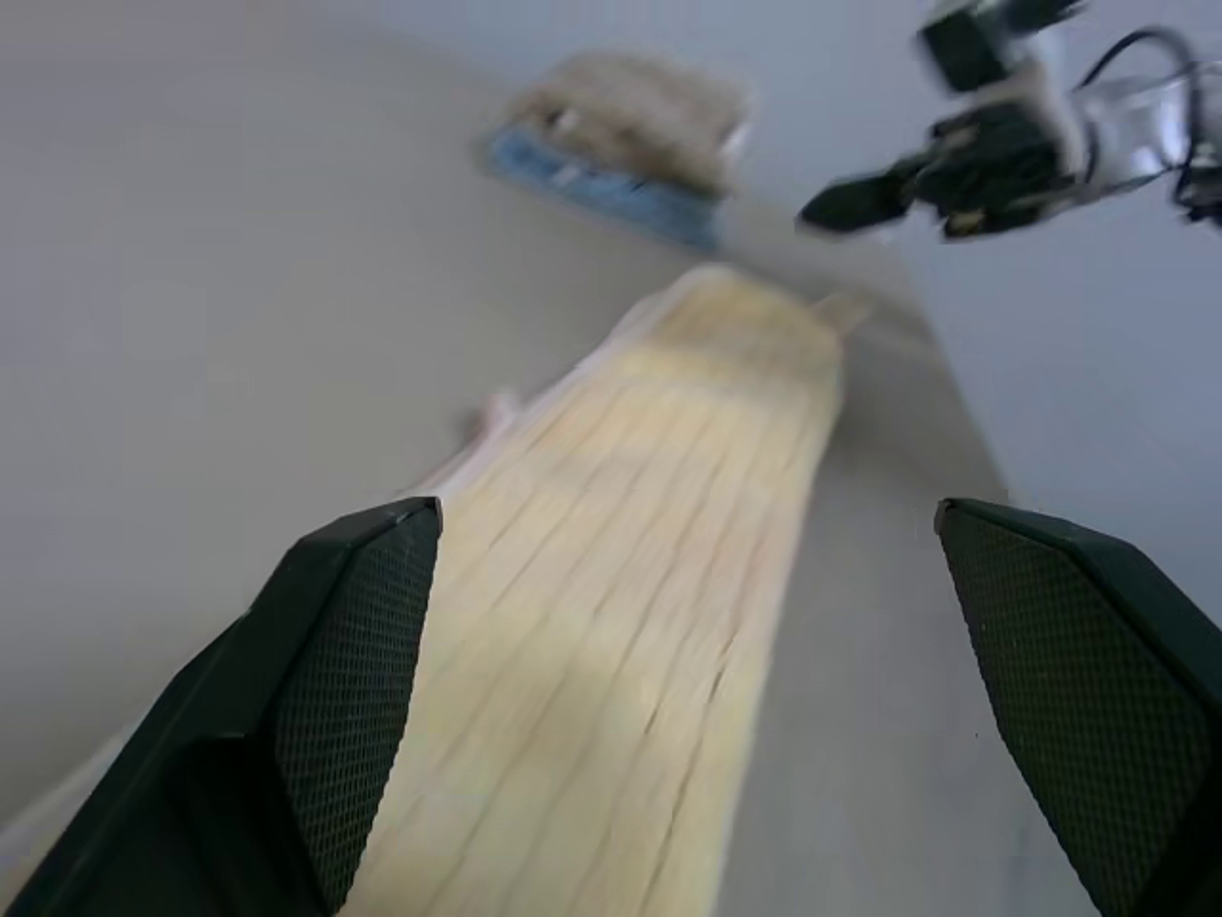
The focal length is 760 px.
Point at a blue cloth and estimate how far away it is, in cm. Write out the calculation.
Pixel: (673, 211)
Edges: (492, 144), (715, 228)
Apparent size = sqrt((715 - 492)^2 + (228 - 144)^2) = 238 px
Real size: about 15.0 cm
Distance from the camera = focal length * real size / apparent size = 760 * 15.0 / 238 = 47.9 cm
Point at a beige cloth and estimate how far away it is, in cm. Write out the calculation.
Pixel: (655, 119)
Edges: (535, 86), (742, 142)
Apparent size = sqrt((742 - 535)^2 + (142 - 86)^2) = 214 px
Real size: about 12.9 cm
Distance from the camera = focal length * real size / apparent size = 760 * 12.9 / 214 = 45.8 cm
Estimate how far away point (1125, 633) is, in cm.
6.6
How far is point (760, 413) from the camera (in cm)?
33.1
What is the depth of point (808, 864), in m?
0.174
